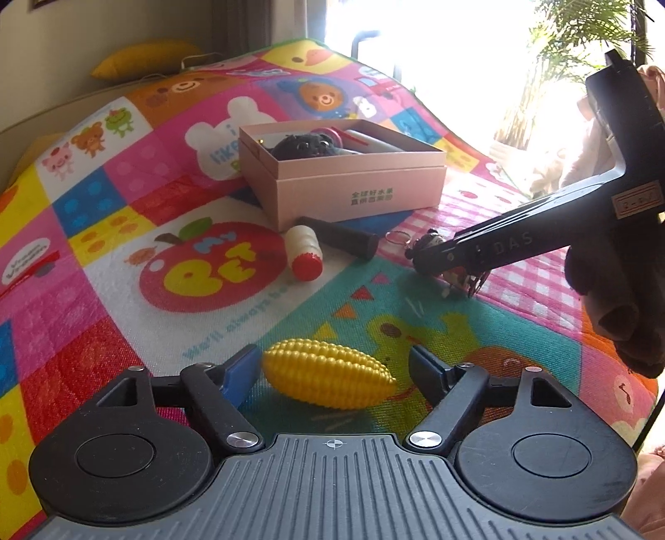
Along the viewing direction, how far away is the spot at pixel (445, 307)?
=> Somewhere near 21.1 centimetres.
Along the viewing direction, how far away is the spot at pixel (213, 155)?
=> Somewhere near 41.0 centimetres.
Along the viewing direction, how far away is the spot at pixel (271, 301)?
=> Somewhere near 21.0 centimetres.
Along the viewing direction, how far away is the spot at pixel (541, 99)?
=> Somewhere near 118.3 centimetres.
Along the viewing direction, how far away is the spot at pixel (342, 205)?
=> Somewhere near 29.5 centimetres.
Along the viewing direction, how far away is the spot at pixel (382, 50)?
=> Somewhere near 240.3 centimetres.
